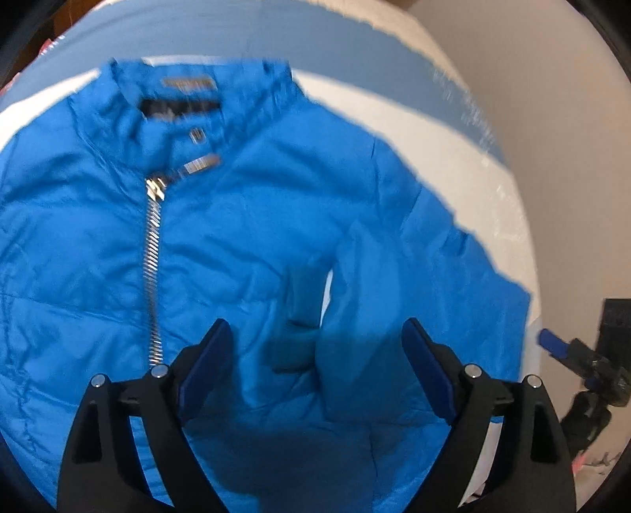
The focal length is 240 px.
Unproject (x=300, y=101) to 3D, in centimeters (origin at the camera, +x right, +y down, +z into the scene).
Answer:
(-1.1, -11.9, 15.4)

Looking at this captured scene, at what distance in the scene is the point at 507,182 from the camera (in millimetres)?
362

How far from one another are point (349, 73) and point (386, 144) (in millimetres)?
122

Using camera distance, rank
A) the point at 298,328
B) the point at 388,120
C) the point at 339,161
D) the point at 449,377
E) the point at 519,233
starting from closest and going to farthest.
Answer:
the point at 449,377
the point at 298,328
the point at 339,161
the point at 388,120
the point at 519,233

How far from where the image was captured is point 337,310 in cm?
13.6

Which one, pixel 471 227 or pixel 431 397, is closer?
pixel 431 397

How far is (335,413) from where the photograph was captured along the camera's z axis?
11.9cm

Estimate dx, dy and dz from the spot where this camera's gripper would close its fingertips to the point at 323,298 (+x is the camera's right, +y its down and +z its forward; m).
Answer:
(0.005, -0.013, 0.008)

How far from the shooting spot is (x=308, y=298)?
132 millimetres

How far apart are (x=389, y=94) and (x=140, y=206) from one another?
0.922ft

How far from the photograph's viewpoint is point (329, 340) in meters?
0.130

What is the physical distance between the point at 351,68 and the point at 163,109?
216mm

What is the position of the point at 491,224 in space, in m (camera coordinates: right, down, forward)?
(0.247, -0.051, 0.274)

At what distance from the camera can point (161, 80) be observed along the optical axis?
0.375 ft

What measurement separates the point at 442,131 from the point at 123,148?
353 millimetres

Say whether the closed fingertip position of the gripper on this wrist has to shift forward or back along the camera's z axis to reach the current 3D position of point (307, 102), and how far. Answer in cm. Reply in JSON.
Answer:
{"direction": "forward", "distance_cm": 2.6}

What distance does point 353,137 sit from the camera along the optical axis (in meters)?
0.165

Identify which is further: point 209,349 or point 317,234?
point 317,234

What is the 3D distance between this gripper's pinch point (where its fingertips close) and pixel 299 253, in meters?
0.040

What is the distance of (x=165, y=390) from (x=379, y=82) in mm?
340

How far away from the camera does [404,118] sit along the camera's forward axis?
9.12 inches

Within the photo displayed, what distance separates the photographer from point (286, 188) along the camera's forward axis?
0.144 m

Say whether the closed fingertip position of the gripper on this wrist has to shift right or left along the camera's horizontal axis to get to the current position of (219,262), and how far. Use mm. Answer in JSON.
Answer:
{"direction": "left", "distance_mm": 50}

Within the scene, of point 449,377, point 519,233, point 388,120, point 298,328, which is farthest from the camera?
point 519,233

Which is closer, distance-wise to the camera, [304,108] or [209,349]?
[209,349]

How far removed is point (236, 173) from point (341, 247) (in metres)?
0.077

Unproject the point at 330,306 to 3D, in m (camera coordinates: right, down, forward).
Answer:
(0.009, 0.026, 0.139)
